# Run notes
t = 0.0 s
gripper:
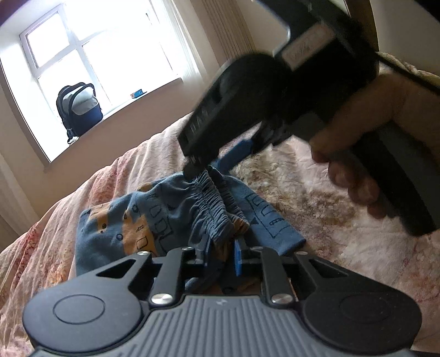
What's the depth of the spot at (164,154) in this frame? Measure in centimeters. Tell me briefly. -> 33.3 cm.
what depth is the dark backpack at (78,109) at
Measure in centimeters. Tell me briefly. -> 116.1 cm.
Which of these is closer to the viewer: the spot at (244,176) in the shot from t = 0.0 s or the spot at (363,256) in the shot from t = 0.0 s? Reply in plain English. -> The spot at (363,256) in the shot from t = 0.0 s, by the look of it.
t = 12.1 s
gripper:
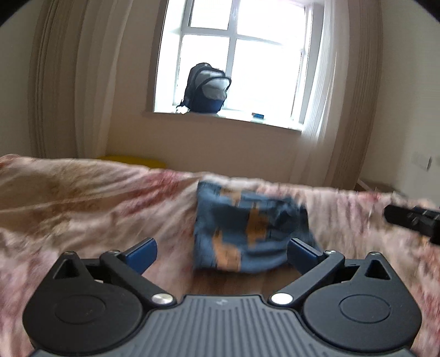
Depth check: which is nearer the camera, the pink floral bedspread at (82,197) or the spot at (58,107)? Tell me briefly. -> I'd say the pink floral bedspread at (82,197).
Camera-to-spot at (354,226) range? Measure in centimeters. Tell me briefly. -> About 41.1 cm.
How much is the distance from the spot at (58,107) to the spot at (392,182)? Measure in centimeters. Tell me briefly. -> Approximately 289.9 cm.
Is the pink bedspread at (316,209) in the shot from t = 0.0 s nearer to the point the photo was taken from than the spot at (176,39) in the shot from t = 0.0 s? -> yes
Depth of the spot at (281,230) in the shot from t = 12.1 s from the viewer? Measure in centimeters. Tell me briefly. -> Somewhere near 35.5 cm.
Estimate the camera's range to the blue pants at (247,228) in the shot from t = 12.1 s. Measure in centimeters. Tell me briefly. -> Somewhere near 34.9 cm.
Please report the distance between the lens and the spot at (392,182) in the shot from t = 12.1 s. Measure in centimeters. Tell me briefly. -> Roughly 112.4 cm.
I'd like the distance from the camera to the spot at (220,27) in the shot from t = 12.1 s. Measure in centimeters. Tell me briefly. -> 163.7 cm or so.
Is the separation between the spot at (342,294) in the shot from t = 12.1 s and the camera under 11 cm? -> yes
